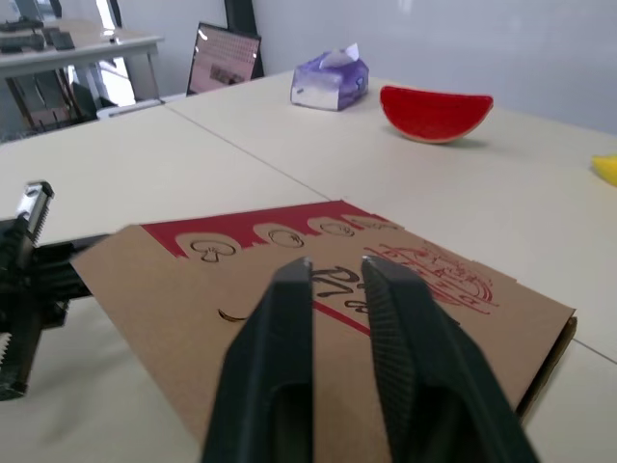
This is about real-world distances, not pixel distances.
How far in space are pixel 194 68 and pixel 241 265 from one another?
1.126 metres

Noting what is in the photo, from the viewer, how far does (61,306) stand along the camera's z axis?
22.3cm

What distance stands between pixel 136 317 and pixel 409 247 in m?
0.184

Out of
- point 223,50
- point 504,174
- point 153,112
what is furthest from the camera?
point 223,50

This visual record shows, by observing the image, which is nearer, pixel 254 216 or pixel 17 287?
pixel 17 287

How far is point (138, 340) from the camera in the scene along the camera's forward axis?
125 mm

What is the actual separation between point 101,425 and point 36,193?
149 mm

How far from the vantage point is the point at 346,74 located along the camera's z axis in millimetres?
625

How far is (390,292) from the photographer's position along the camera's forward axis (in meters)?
0.075

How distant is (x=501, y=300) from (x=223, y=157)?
1.277ft

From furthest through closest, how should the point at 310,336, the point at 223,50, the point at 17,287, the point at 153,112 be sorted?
1. the point at 223,50
2. the point at 153,112
3. the point at 17,287
4. the point at 310,336

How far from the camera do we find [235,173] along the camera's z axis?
0.466 metres

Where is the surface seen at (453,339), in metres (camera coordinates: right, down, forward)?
(0.025, 0.019, 0.066)

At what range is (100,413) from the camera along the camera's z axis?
0.221 m

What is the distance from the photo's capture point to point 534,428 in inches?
8.06

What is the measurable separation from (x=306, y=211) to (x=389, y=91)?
0.998 ft

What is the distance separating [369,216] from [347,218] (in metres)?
0.035

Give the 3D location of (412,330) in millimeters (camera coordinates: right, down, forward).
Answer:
(18, 17, 66)

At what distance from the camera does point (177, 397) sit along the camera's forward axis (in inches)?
4.02

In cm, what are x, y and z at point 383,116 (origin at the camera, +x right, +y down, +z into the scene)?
(11.5, -18.4, 60.3)

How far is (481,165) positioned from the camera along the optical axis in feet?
1.513

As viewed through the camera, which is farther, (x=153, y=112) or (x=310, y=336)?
(x=153, y=112)

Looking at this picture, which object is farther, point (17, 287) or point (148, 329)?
point (17, 287)
